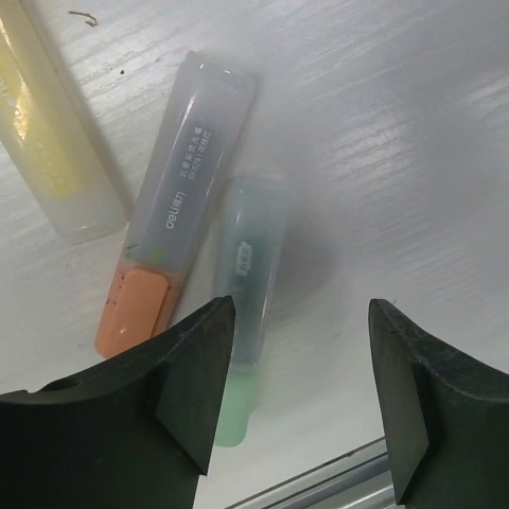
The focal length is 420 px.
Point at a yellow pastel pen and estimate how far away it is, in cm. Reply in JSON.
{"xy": [20, 94], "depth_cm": 11.9}
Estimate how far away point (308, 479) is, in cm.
22.7
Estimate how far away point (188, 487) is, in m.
0.101
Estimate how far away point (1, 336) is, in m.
0.161
